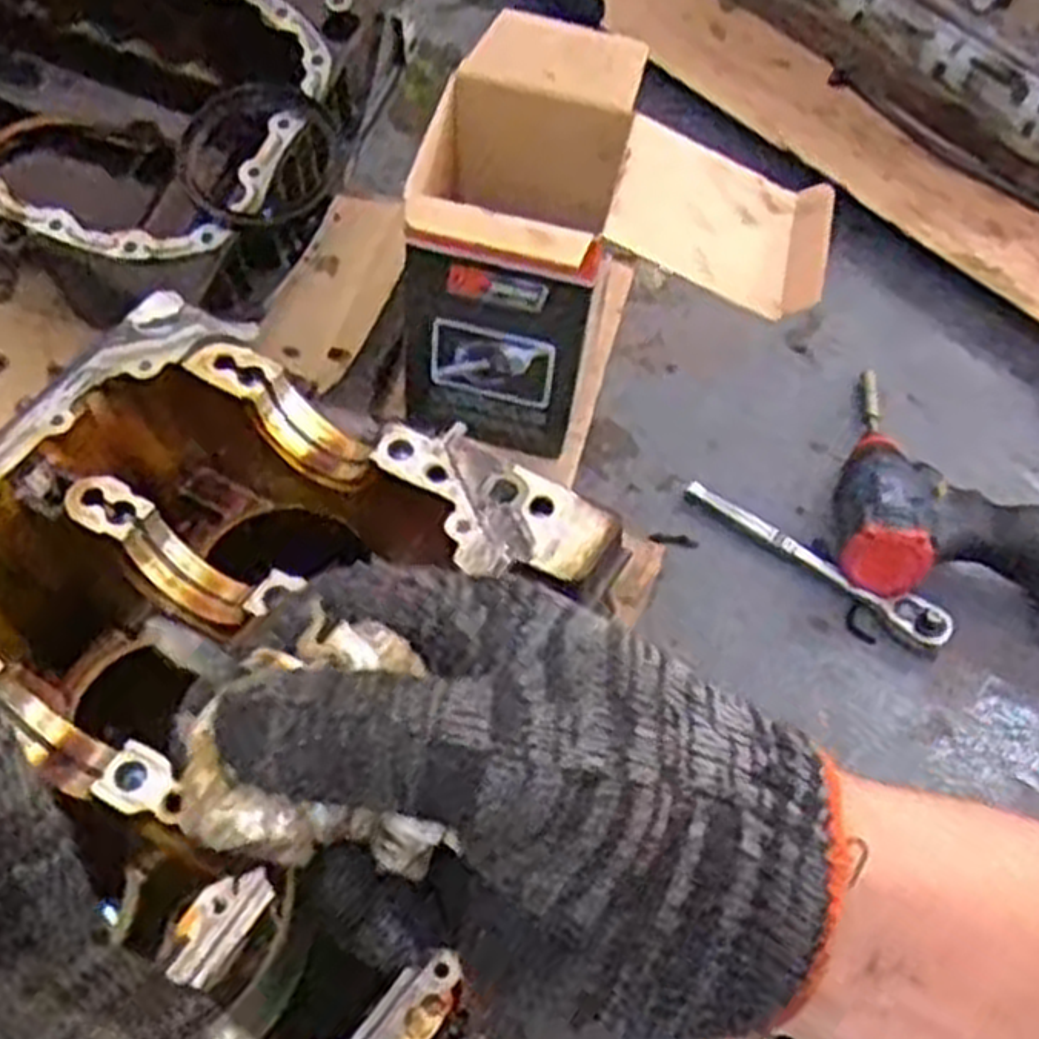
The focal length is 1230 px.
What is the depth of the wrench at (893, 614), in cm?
81.7
